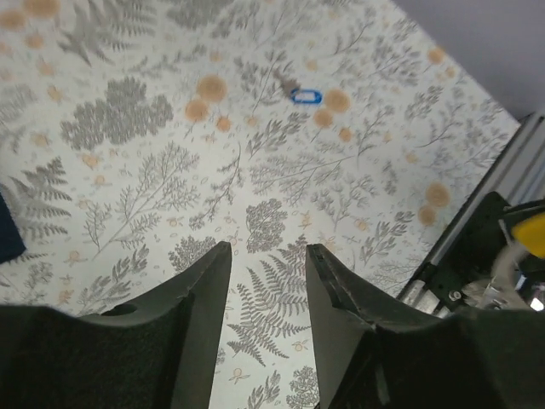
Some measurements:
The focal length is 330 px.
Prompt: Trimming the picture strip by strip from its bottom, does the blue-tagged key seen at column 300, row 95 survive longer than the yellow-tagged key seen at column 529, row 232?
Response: yes

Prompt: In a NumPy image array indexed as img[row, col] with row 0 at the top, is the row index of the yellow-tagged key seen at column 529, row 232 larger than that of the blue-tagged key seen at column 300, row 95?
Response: yes

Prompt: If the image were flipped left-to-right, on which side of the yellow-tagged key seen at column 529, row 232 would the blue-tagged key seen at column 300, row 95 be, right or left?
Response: right

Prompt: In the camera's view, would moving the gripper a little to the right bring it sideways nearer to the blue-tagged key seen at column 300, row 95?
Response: yes

